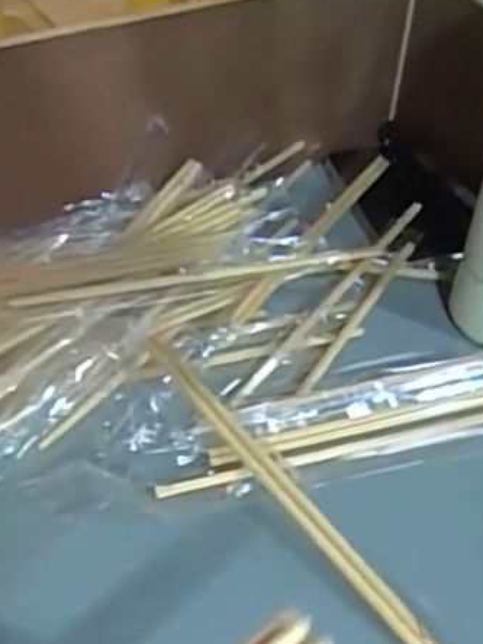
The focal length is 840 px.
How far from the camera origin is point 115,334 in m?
0.482

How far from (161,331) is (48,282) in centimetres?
7.0

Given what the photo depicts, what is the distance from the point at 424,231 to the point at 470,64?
19.1 centimetres

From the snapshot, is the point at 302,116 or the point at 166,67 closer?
the point at 166,67

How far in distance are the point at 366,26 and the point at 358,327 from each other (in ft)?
0.761

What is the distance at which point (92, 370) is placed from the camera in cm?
47.3

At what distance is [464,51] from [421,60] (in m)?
0.042

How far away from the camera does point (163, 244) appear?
51.2 centimetres

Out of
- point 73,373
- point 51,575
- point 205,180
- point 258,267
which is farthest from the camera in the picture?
point 205,180

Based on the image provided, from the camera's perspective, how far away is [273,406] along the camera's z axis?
0.469m

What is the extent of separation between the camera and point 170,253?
1.654 feet

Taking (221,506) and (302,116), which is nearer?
(221,506)

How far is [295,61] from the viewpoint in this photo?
0.591 m

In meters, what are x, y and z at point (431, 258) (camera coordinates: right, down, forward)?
(0.133, -0.044, 0.578)

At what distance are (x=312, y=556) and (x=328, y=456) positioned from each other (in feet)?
0.221

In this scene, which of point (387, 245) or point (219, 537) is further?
point (387, 245)

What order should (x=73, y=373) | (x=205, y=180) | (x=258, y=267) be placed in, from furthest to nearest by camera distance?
1. (x=205, y=180)
2. (x=258, y=267)
3. (x=73, y=373)

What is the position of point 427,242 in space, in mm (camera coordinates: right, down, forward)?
(130, -55, 580)

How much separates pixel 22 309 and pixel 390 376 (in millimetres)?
215

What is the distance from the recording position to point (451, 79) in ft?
2.254

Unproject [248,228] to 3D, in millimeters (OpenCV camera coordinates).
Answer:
(5, -60, 537)

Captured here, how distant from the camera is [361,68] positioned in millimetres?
634

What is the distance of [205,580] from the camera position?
40.2cm
